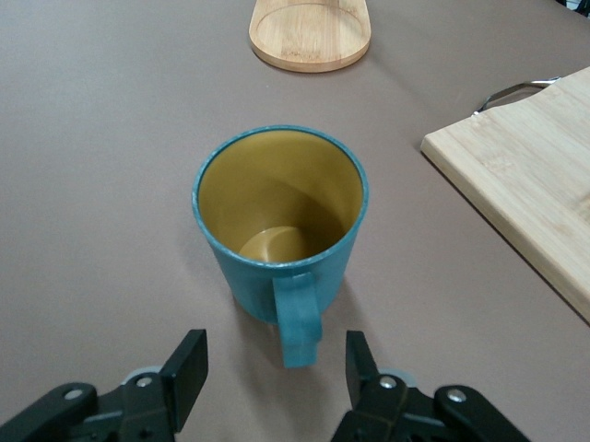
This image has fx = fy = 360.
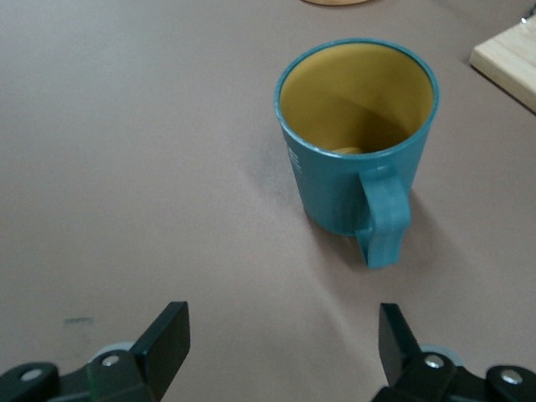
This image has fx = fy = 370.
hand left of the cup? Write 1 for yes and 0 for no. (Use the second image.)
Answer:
1
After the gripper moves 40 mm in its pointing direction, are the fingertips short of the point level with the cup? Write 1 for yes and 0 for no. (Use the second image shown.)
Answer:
1
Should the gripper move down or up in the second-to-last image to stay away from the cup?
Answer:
Down
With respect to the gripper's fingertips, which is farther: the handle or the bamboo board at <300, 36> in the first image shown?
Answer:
The bamboo board
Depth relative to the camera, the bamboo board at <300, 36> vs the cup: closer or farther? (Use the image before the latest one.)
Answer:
Farther
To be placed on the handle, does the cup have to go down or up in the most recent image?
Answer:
Down
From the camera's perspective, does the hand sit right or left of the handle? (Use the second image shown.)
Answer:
Left
